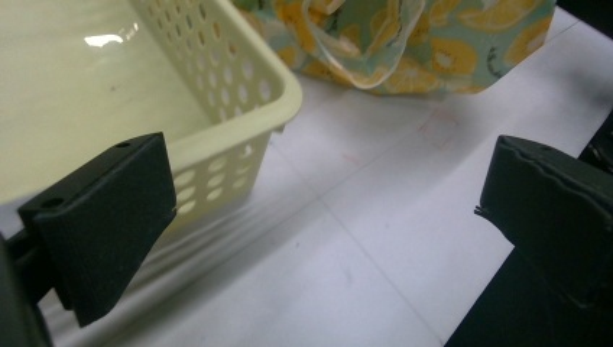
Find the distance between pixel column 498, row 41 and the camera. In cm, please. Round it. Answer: Roughly 21 cm.
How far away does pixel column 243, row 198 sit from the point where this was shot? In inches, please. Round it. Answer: That's 7 in.
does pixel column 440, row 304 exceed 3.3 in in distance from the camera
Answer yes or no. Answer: yes
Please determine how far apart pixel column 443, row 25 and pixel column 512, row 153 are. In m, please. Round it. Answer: Around 0.18 m.
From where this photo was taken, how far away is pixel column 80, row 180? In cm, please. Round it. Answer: 6 cm or so.
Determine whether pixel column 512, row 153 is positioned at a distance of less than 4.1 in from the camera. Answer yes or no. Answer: yes
